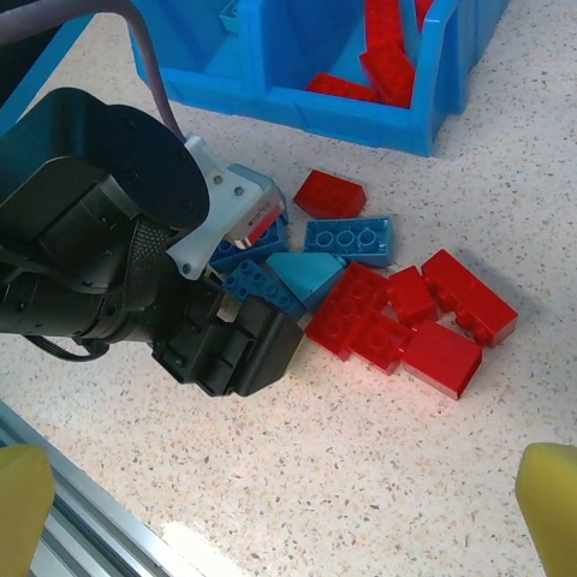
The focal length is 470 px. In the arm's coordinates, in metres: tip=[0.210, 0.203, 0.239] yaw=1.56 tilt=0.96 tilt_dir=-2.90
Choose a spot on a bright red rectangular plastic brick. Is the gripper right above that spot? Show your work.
Bright red rectangular plastic brick: at (440, 357)
Spot straight below the gripper: (414, 504)
Gap right in the picture: about 0.030 m
Gap up in the picture: about 0.079 m
Picture right, in the arm's axes = (cos(yaw), sin(yaw)) = (cos(1.56), sin(1.56)) = (0.011, 1.000)
Picture up, in the arm's axes = (-sin(yaw), cos(yaw)) = (-1.000, 0.011)
Move = gap right * picture right + gap up * picture up = 0.030 * (0.011, 1.000) + 0.079 * (-1.000, 0.011) = (-0.079, 0.031) m
New position = tip + move = (0.210, 0.203) + (-0.079, 0.031) = (0.131, 0.234) m
Length of the move = sqrt((-0.079)^2 + 0.031^2) = 0.085 m
Lined up (within 0.02 m)? 0.085 >= 0.02, so no
